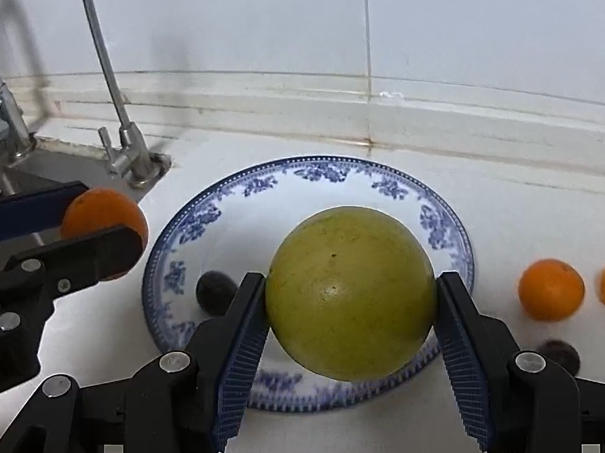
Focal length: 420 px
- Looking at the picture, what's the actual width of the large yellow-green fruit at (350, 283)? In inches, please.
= 1.8
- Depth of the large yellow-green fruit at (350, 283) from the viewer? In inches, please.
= 3.8
